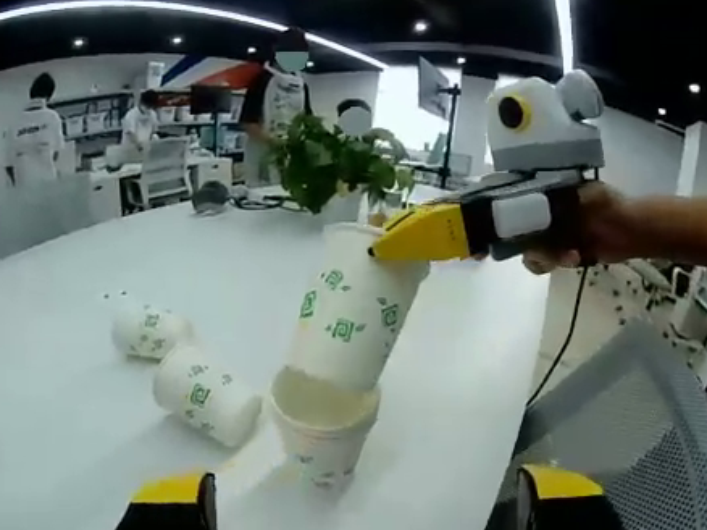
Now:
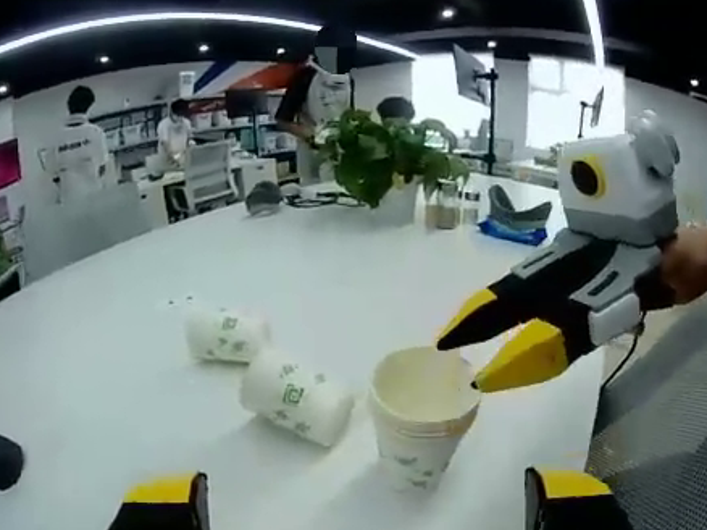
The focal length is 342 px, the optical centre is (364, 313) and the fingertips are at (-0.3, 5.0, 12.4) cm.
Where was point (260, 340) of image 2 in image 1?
[179, 338]
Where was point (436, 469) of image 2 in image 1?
[337, 471]
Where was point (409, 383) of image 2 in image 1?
[306, 388]
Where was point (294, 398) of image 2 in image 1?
[200, 397]
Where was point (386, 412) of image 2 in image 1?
[281, 416]
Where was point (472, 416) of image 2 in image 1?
[370, 421]
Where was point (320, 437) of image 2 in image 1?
[225, 437]
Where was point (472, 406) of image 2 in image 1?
[369, 411]
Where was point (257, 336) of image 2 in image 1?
[177, 335]
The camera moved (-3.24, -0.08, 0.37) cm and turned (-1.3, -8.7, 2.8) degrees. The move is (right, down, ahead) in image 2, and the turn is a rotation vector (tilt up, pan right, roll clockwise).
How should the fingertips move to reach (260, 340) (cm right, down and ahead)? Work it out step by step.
Match in image 1: (179, 338)
Lens distortion: too large to triangulate
Estimated depth ≈ 36.7 cm
Right of the camera ≈ -11.6 cm
Down from the camera ≈ 3.0 cm
Offset = (right, down, depth) − fingertips = (-11.6, 3.0, 36.7) − (-0.3, 5.0, 12.4) = (-11.3, -2.0, 24.3) cm
Between the fingers? no
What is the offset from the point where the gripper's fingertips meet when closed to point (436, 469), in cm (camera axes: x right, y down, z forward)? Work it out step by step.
Match in image 1: (337, 471)
Lens distortion: too large to triangulate
Estimated depth ≈ 22.3 cm
Right of the camera ≈ 5.1 cm
Down from the camera ≈ 11.2 cm
Offset = (right, down, depth) − fingertips = (5.1, 11.2, 22.3) − (-0.3, 5.0, 12.4) = (5.4, 6.2, 9.9) cm
Between the fingers? no
